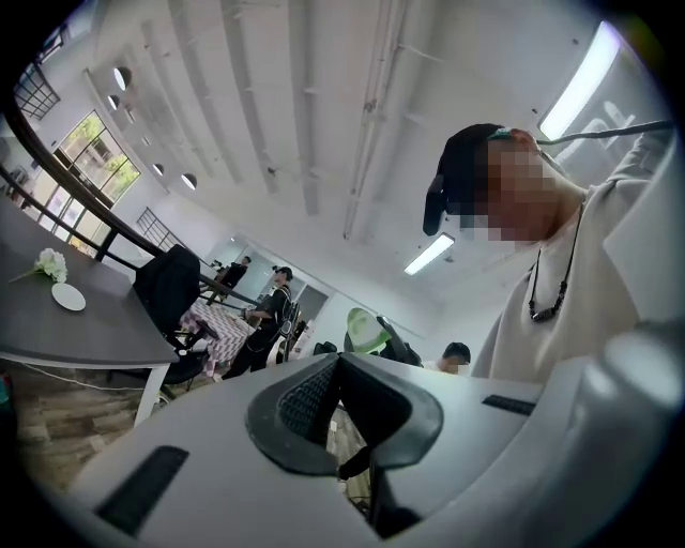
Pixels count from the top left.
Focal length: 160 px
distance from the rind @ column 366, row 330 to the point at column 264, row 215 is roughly 449 cm
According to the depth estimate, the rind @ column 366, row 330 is 22 cm from the camera.
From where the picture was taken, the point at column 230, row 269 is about 333 cm away.
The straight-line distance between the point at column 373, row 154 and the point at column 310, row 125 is 121 cm.
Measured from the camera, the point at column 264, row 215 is 390 cm away.
